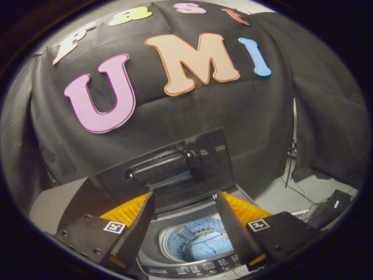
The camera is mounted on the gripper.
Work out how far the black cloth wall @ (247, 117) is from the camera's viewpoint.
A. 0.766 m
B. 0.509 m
B

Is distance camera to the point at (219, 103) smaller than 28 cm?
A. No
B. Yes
A

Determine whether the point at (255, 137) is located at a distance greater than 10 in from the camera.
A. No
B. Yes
B

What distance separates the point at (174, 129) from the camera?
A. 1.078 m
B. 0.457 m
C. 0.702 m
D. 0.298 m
B

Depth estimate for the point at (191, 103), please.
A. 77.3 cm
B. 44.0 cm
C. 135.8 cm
B

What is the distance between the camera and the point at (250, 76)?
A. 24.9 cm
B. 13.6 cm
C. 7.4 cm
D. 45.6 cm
D

